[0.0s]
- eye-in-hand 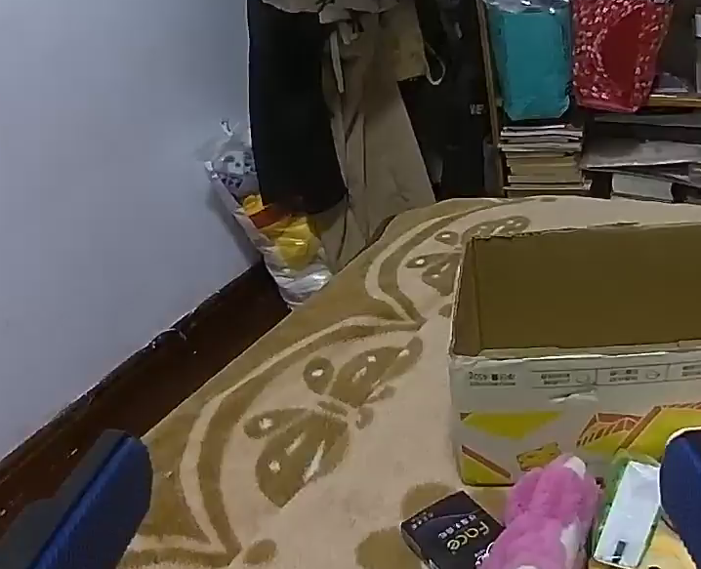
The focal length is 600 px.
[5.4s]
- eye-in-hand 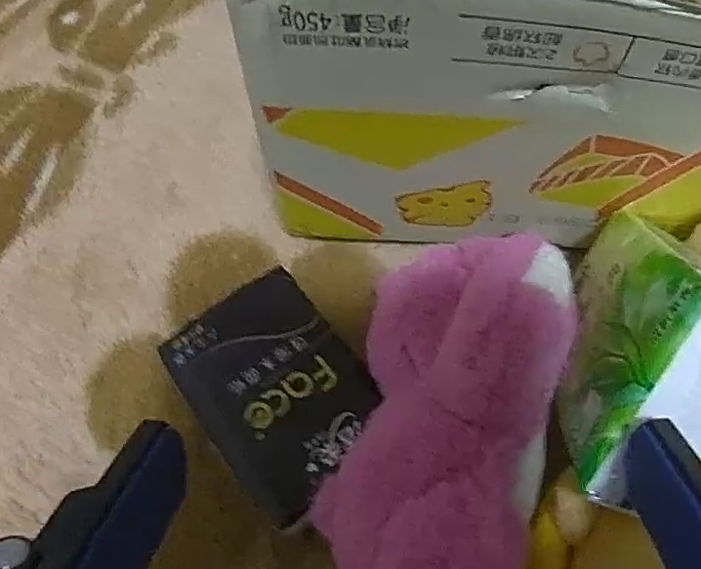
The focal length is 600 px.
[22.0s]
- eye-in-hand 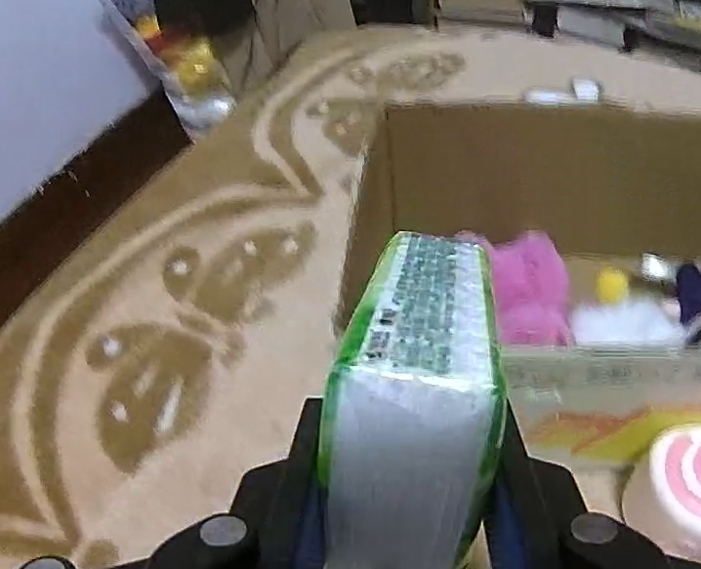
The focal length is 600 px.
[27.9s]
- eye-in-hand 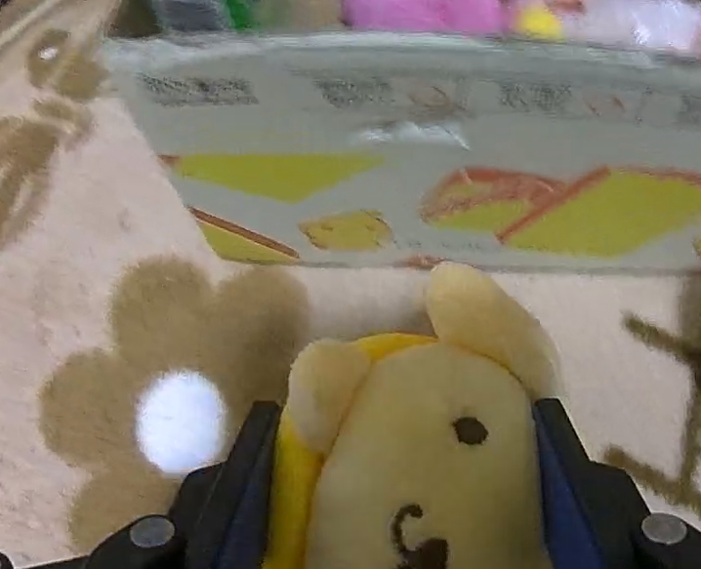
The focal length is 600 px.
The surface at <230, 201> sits 176 mm from the camera.
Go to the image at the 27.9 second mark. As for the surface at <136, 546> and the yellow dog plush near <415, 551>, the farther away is the yellow dog plush near <415, 551>.
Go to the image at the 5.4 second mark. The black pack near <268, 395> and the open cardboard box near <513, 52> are 104 mm apart.
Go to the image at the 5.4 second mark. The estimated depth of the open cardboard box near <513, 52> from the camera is 112 mm.
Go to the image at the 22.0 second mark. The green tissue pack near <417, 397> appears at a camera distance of 84 mm.
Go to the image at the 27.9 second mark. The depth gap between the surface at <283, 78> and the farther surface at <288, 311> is 88 mm.
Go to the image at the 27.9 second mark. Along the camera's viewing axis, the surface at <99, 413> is 195 mm out.
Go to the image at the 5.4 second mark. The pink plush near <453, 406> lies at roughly 117 mm from the camera.
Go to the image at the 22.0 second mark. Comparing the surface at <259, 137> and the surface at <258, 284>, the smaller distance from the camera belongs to the surface at <258, 284>.
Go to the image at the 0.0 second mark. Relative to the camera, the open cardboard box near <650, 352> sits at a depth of 290 mm.
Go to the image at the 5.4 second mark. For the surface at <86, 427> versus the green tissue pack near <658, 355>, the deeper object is the surface at <86, 427>.
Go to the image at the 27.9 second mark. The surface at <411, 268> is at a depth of 211 mm.
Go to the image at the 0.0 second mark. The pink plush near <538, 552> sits 249 mm from the camera.
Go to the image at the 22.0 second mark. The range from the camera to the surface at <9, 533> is 281 mm.
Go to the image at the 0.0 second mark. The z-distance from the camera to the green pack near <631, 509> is 260 mm.
